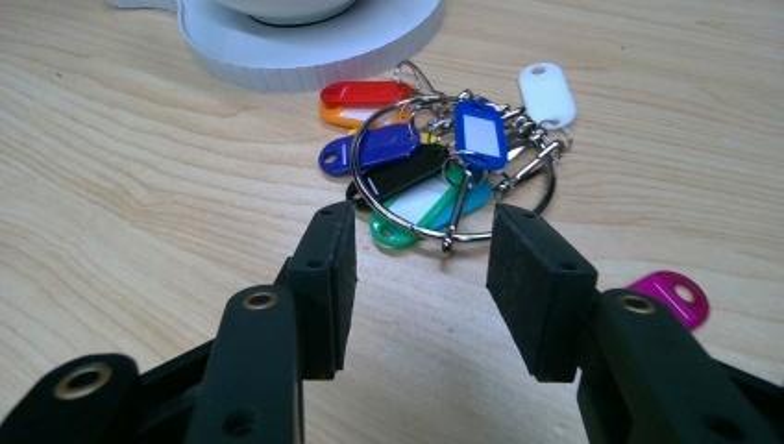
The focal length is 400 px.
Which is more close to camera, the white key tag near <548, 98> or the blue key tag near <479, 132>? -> the blue key tag
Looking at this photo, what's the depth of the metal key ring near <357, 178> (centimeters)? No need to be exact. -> approx. 17 cm
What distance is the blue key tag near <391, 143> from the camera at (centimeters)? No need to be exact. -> approx. 18 cm
